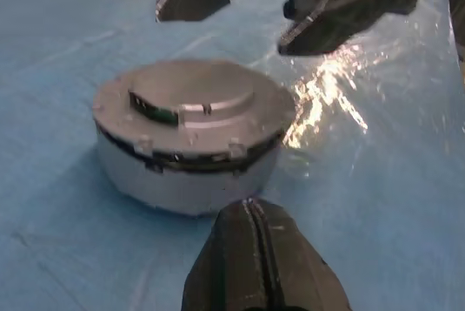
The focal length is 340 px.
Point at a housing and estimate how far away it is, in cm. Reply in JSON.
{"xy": [194, 146], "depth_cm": 13.4}
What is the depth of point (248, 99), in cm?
15.3
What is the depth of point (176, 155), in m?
0.132
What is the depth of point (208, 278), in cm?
6.8
